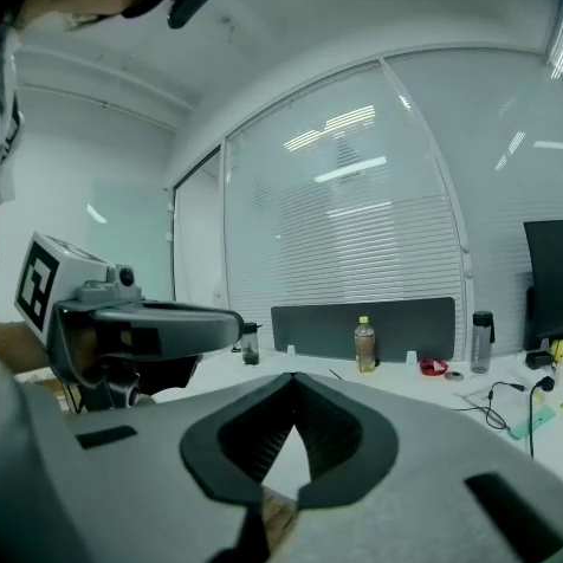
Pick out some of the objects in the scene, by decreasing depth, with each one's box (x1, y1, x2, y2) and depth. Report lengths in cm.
- clear water bottle: [240, 323, 260, 365], 78.3 cm
- clear water bottle: [355, 316, 376, 373], 60.1 cm
- black desk divider: [271, 298, 455, 362], 55.8 cm

